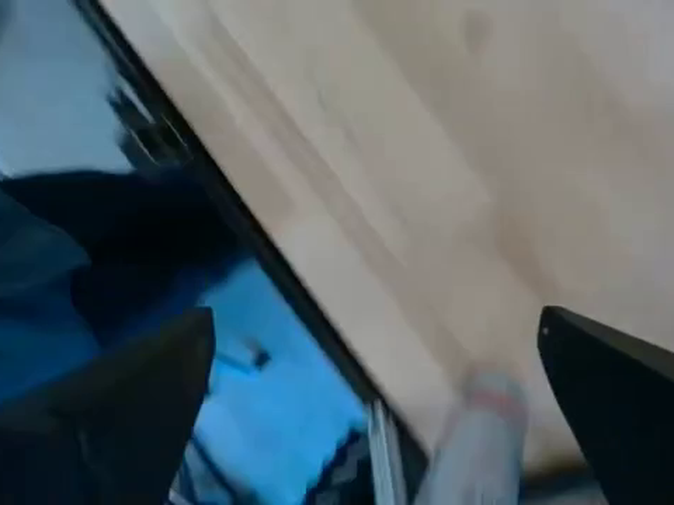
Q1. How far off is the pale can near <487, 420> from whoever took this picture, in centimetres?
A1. 32.8 centimetres

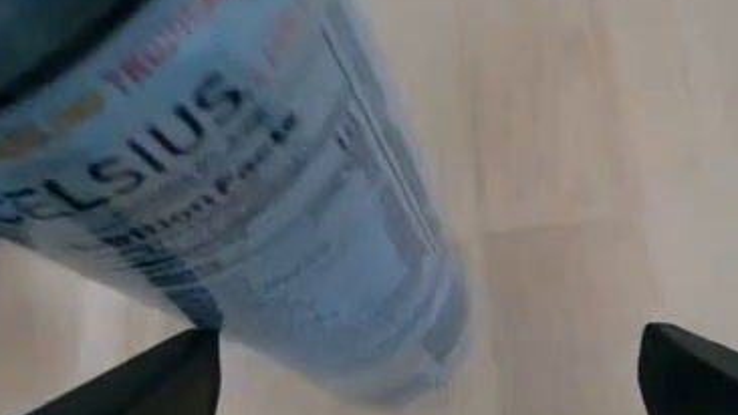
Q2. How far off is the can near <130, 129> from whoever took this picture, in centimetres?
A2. 6.4 centimetres

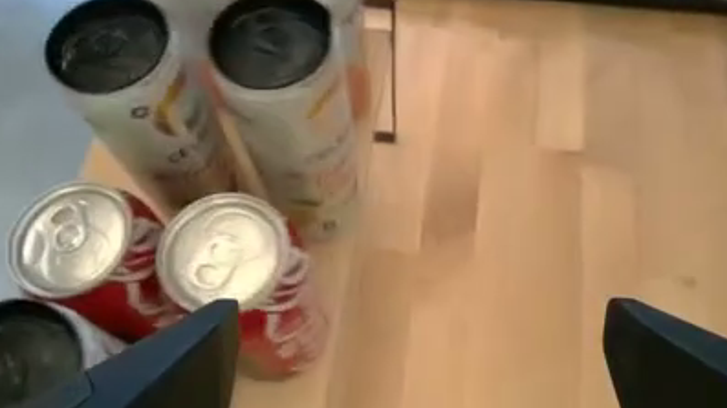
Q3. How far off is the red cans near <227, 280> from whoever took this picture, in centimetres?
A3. 23.6 centimetres

